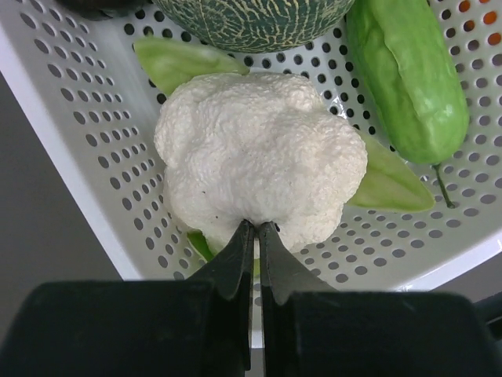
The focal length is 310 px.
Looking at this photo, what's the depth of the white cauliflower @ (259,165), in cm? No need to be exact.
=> 13 centimetres.
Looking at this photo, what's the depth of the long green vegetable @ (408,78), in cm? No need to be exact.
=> 17 centimetres.
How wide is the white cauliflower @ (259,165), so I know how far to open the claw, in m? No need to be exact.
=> 0.10 metres.
